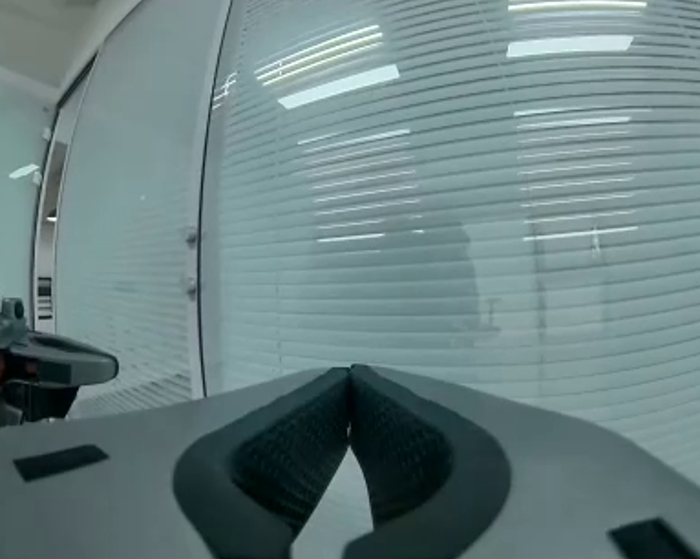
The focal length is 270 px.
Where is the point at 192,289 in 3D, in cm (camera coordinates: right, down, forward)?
(-29.9, 2.6, 49.1)

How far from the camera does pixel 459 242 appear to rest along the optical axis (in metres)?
0.326

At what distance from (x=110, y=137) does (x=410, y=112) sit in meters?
0.977

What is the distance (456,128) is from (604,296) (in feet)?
0.926

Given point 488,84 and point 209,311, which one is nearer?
point 488,84

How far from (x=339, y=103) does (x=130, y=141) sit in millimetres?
672

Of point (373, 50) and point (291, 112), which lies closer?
point (373, 50)

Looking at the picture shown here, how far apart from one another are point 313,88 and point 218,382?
1.825 feet

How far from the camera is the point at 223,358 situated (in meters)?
0.484

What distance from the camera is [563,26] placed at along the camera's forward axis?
23.0 cm

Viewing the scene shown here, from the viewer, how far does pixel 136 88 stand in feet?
2.045

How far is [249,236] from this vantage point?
448 mm

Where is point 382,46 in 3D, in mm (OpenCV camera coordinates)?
(52, -365, 340)

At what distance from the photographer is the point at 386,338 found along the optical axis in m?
0.370

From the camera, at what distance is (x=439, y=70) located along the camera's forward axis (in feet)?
1.024

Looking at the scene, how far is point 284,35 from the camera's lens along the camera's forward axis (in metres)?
0.410

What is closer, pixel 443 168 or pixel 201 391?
pixel 443 168

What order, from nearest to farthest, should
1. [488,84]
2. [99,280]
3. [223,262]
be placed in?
[488,84] → [223,262] → [99,280]

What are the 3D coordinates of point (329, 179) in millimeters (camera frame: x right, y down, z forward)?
(-30, -146, 388)

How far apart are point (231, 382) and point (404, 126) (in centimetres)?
51.6

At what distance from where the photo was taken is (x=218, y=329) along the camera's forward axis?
483 millimetres

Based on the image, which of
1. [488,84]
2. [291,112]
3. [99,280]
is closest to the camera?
[488,84]

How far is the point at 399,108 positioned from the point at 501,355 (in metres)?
0.358
